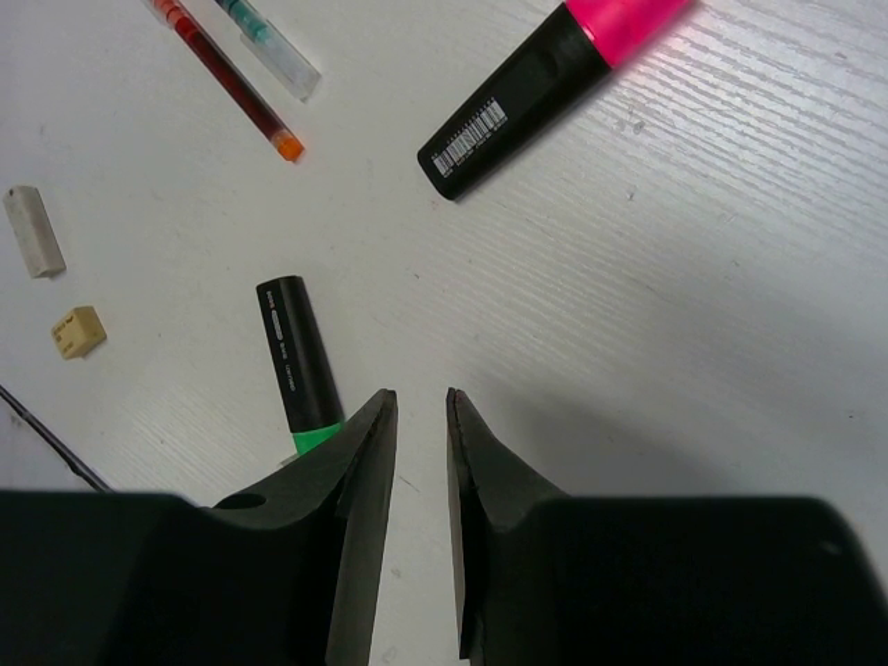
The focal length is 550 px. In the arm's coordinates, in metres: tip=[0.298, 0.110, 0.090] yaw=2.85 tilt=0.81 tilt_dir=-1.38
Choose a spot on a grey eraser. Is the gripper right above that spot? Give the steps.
Grey eraser: at (22, 201)
Where the gripper would land: (514, 349)
Offset right in the image ≈ -0.316 m
Offset up in the image ≈ 0.064 m
Image right, in the arm's axes = (cos(yaw), sin(yaw)) = (cos(2.85), sin(2.85)) = (-0.958, 0.287)
Image up, in the arm's axes = (-sin(yaw), cos(yaw)) = (-0.287, -0.958)
Move = offset right · image right + offset up · image up = -0.316 · (-0.958, 0.287) + 0.064 · (-0.287, -0.958) = (0.284, -0.152) m
Goal = tip + move = (0.298, 0.110) + (0.284, -0.152) = (0.582, -0.042) m
Distance to move = √(0.284² + (-0.152)²) = 0.322 m
Lined up (within 0.02 m)? 0.322 ≥ 0.02, so no
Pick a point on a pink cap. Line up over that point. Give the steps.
Pink cap: at (618, 27)
Where the gripper would land: (514, 349)
Offset right in the image ≈ 0.037 m
Offset up in the image ≈ 0.109 m
Image right, in the arm's axes = (cos(yaw), sin(yaw)) = (cos(2.85), sin(2.85)) = (-0.958, 0.287)
Image up, in the arm's axes = (-sin(yaw), cos(yaw)) = (-0.287, -0.958)
Move = offset right · image right + offset up · image up = 0.037 · (-0.958, 0.287) + 0.109 · (-0.287, -0.958) = (-0.067, -0.094) m
Goal = tip + move = (0.298, 0.110) + (-0.067, -0.094) = (0.231, 0.016) m
Distance to move = √((-0.067)² + (-0.094)²) = 0.115 m
Lined up before the move (within 0.02 m)? 0.115 ≥ 0.02, so no
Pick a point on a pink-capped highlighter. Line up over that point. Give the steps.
Pink-capped highlighter: at (587, 38)
Where the gripper would land: (514, 349)
Offset right in the image ≈ 0.028 m
Offset up in the image ≈ 0.106 m
Image right, in the arm's axes = (cos(yaw), sin(yaw)) = (cos(2.85), sin(2.85)) = (-0.958, 0.287)
Image up, in the arm's axes = (-sin(yaw), cos(yaw)) = (-0.287, -0.958)
Move = offset right · image right + offset up · image up = 0.028 · (-0.958, 0.287) + 0.106 · (-0.287, -0.958) = (-0.057, -0.094) m
Goal = tip + move = (0.298, 0.110) + (-0.057, -0.094) = (0.241, 0.016) m
Distance to move = √((-0.057)² + (-0.094)²) = 0.110 m
Lined up before the move (within 0.02 m)? 0.110 ≥ 0.02, so no
